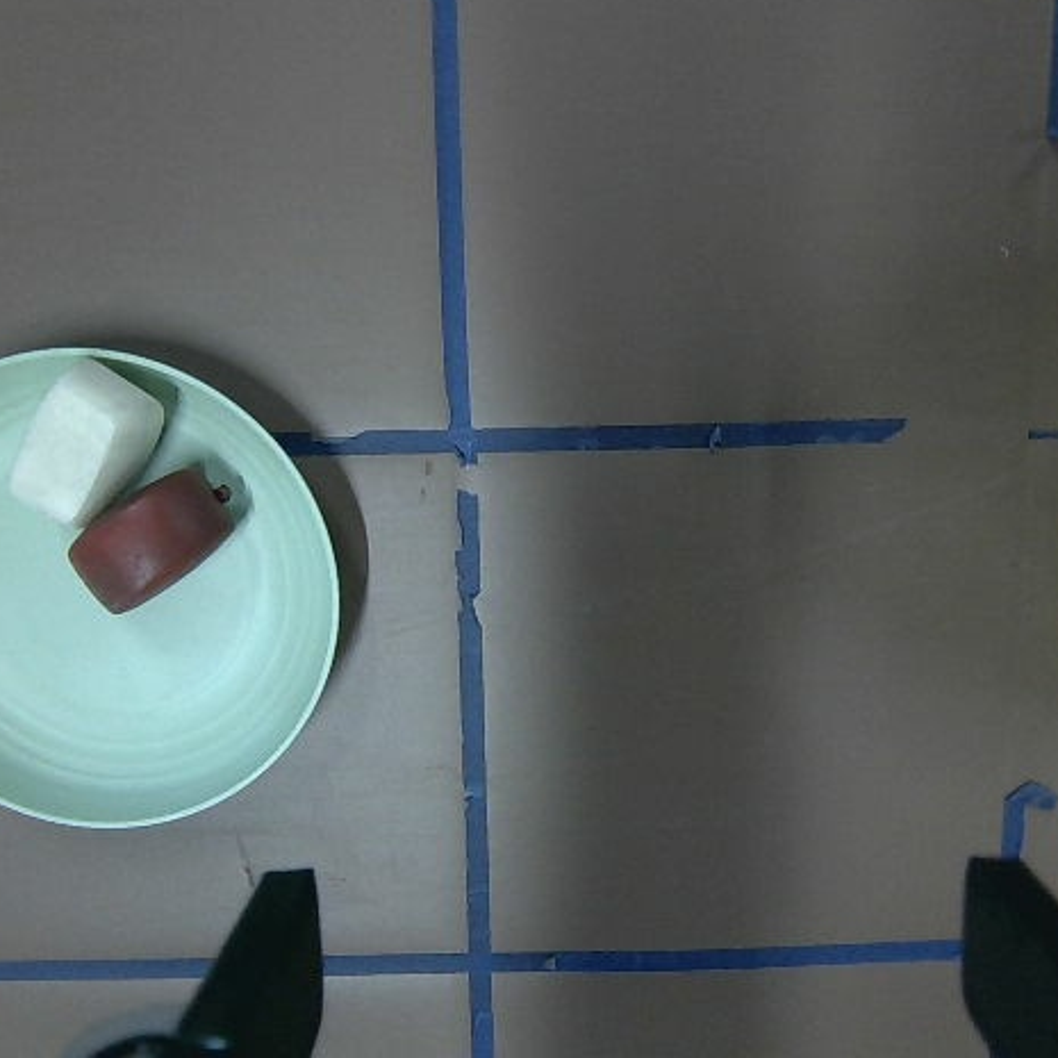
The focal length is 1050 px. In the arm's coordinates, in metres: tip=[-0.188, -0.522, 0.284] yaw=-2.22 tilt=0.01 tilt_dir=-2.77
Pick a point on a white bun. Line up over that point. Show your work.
White bun: pixel (83, 437)
Where the gripper would land: (579, 568)
Error right in the image ≈ -0.186 m
Error up in the image ≈ 0.063 m
Image right, in the arm's axes = (cos(yaw), sin(yaw)) = (cos(-2.22), sin(-2.22)) = (-0.605, -0.797)
Image up, in the arm's axes = (-sin(yaw), cos(yaw)) = (0.797, -0.605)
Move = error right × image right + error up × image up = -0.186 × (-0.605, -0.797) + 0.063 × (0.797, -0.605) = (0.163, 0.110) m
Target = tip + move = (-0.188, -0.522) + (0.163, 0.110) = (-0.025, -0.412) m
Length of the move = √(0.163² + 0.110²) = 0.197 m
Lined up already (within 0.02 m)? 0.197 ≥ 0.02, so no
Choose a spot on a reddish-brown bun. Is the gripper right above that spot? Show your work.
Reddish-brown bun: pixel (151, 542)
Where the gripper would land: (579, 568)
Error right in the image ≈ -0.165 m
Error up in the image ≈ 0.022 m
Image right, in the arm's axes = (cos(yaw), sin(yaw)) = (cos(-2.22), sin(-2.22)) = (-0.605, -0.797)
Image up, in the arm's axes = (-sin(yaw), cos(yaw)) = (0.797, -0.605)
Move = error right × image right + error up × image up = -0.165 × (-0.605, -0.797) + 0.022 × (0.797, -0.605) = (0.117, 0.118) m
Target = tip + move = (-0.188, -0.522) + (0.117, 0.118) = (-0.071, -0.404) m
Length of the move = √(0.117² + 0.118²) = 0.166 m
Lined up (within 0.02 m)? 0.166 ≥ 0.02, so no
